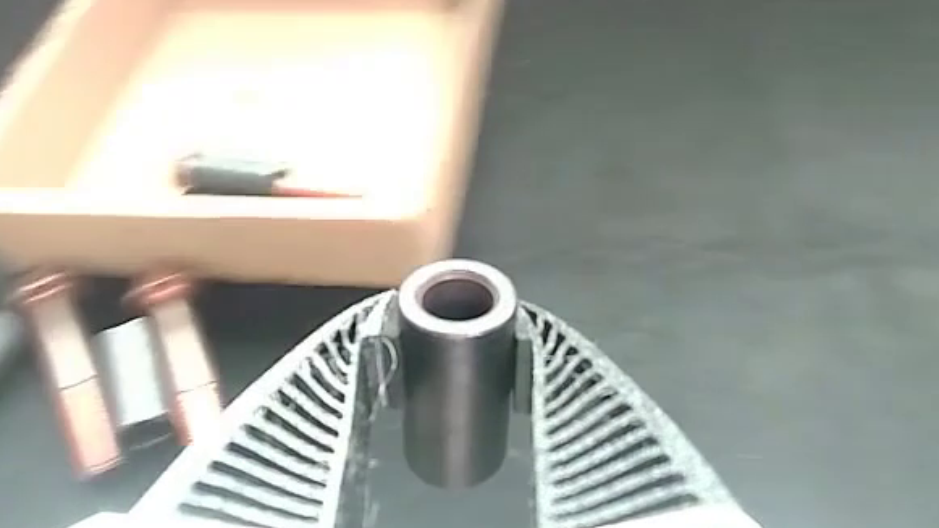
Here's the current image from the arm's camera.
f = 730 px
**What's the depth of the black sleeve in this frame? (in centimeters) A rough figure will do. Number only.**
11

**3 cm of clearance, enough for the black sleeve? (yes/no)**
yes

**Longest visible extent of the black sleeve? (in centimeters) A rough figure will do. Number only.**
4

